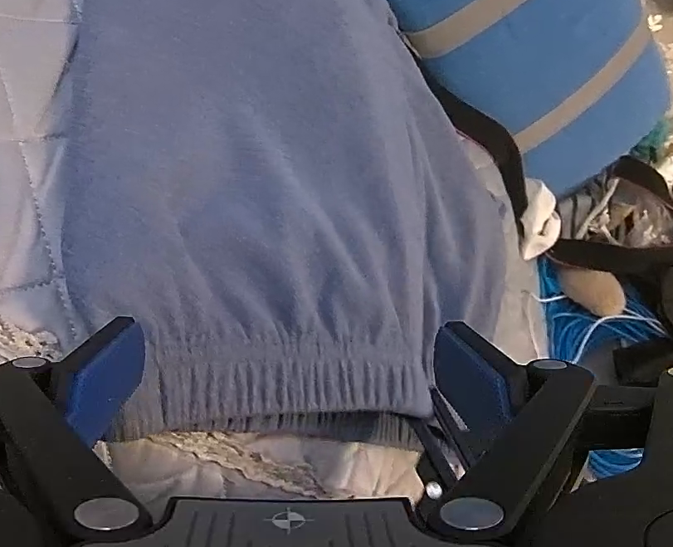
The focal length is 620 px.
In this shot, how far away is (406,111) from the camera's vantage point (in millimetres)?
350

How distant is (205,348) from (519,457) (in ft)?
0.510

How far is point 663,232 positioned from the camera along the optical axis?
0.962 metres

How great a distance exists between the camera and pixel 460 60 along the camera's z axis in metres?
0.721

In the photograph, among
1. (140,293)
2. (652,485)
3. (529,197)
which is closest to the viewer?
(652,485)

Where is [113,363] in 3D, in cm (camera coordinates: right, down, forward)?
(-4.6, 2.0, 12.2)

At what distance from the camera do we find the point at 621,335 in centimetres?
92.0

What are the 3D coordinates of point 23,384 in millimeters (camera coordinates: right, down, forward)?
(-50, 19, 91)

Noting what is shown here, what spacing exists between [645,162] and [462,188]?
73.1cm

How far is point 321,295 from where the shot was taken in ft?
0.864

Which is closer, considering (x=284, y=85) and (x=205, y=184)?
(x=205, y=184)

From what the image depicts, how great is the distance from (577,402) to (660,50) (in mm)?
1051

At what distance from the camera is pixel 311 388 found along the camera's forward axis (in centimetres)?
25.0

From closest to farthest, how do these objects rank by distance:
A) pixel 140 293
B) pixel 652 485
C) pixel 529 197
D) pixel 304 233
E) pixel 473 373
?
1. pixel 652 485
2. pixel 473 373
3. pixel 140 293
4. pixel 304 233
5. pixel 529 197

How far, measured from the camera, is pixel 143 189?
20.7cm

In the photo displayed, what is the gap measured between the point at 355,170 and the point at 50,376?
0.698ft

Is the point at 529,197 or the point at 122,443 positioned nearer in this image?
the point at 122,443

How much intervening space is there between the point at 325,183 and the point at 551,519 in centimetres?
22.9

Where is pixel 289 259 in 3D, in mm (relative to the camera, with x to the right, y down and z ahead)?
(-19, -6, 249)

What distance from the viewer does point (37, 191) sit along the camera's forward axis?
174 millimetres

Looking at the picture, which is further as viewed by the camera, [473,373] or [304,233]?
[304,233]

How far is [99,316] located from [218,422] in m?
0.064

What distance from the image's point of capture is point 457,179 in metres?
0.394
